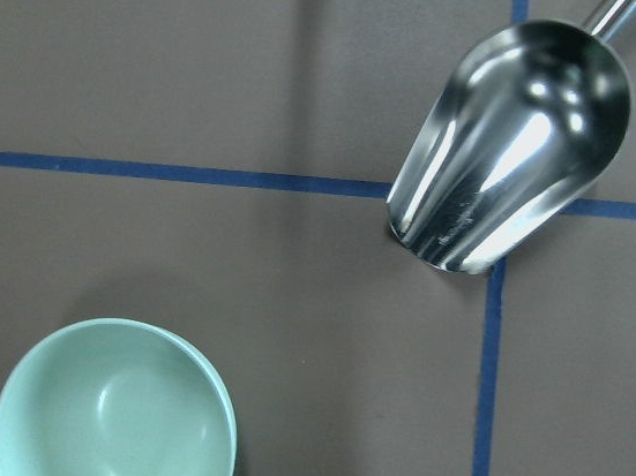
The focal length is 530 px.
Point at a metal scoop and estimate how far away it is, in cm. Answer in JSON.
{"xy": [525, 126], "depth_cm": 30.1}
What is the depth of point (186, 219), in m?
0.344
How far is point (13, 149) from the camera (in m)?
0.357
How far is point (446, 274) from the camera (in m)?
0.327
